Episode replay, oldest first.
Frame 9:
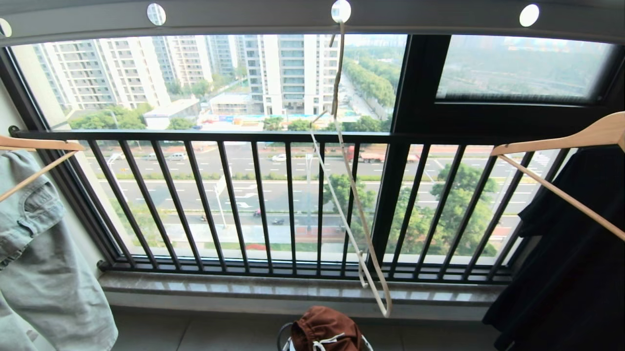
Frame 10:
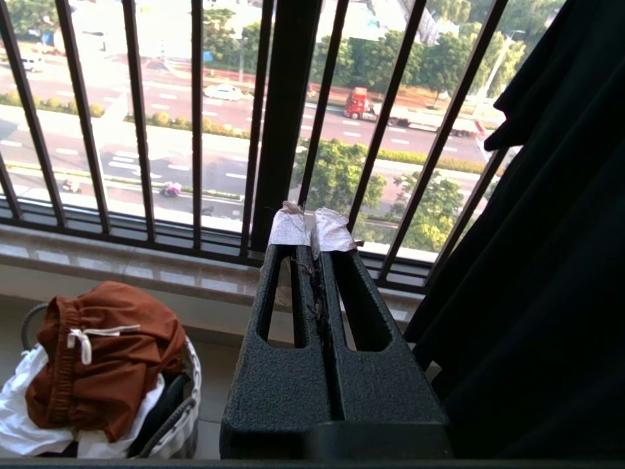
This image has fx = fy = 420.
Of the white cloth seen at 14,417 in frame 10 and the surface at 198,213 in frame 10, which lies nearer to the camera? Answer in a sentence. The white cloth seen at 14,417 in frame 10 is nearer the lens.
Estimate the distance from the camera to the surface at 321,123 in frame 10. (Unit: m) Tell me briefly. Roughly 0.883 m from the viewpoint.
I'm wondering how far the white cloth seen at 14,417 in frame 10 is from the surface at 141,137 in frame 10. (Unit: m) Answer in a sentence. They're about 0.611 m apart.
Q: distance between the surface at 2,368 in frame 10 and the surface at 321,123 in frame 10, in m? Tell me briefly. About 1.109 m.
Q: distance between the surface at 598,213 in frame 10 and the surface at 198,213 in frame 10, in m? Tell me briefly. Best guess: 0.855 m.
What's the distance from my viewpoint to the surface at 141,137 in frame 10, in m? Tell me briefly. Maybe 0.919 m.
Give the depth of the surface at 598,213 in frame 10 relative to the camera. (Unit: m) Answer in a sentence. I'd say 0.393 m.
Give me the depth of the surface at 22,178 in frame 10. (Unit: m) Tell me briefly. About 1.055 m from the camera.
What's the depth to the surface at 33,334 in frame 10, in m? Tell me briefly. Estimated at 0.855 m.
